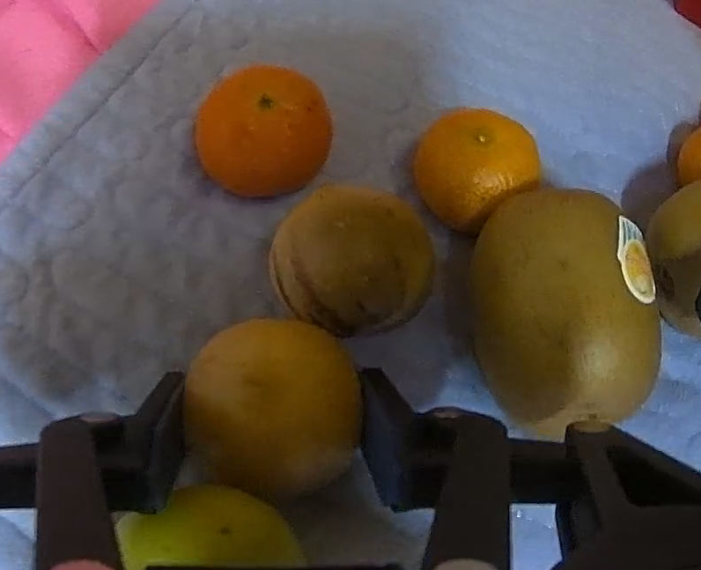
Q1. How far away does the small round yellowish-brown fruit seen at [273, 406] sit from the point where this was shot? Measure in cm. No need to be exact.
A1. I'd say 13 cm.

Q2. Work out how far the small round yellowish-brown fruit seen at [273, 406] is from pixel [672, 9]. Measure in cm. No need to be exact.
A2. That's roughly 30 cm.

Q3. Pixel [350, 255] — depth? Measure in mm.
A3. Around 157 mm.

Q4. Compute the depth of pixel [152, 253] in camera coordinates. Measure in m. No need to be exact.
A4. I'd say 0.18 m.

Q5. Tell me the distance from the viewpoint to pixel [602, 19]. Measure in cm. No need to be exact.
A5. 27 cm.

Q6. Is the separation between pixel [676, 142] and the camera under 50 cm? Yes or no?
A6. Yes.

